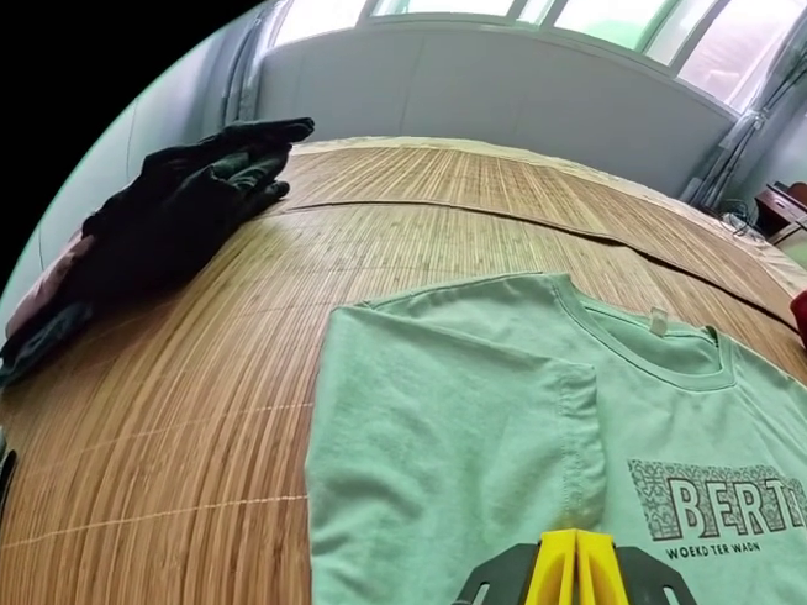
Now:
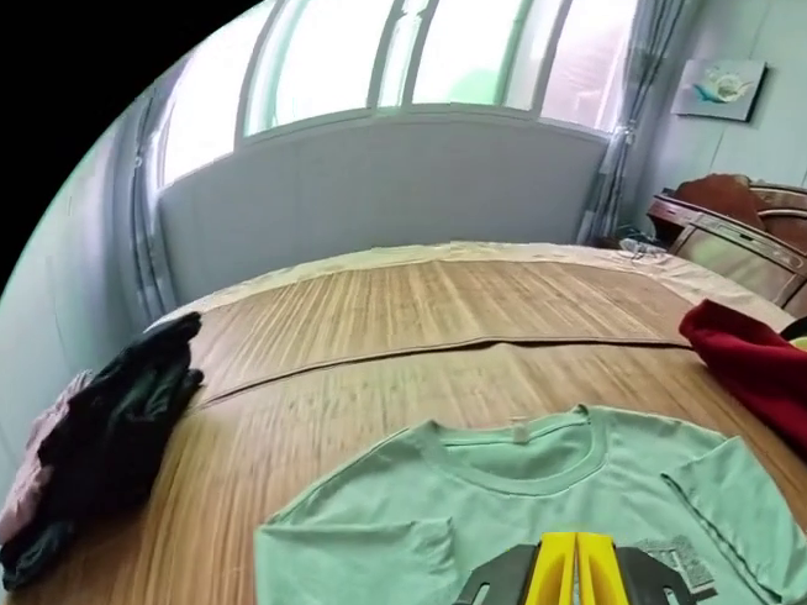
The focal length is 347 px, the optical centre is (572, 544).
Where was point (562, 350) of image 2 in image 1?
[683, 277]
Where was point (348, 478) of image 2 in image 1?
[464, 295]
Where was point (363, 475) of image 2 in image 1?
[483, 298]
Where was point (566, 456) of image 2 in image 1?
[701, 363]
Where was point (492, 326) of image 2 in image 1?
[616, 231]
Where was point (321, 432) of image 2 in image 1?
[431, 251]
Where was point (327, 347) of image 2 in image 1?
[438, 194]
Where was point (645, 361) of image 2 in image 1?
[755, 319]
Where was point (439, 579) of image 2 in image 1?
[578, 423]
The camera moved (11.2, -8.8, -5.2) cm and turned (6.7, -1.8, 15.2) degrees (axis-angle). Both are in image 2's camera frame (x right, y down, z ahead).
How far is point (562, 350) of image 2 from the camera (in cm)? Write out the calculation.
Same point in image 1: (683, 277)
Lens distortion: too large to triangulate
Depth ≈ 60.2 cm
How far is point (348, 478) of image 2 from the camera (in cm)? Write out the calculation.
Same point in image 1: (464, 295)
Lens distortion: too large to triangulate
Depth ≈ 34.1 cm
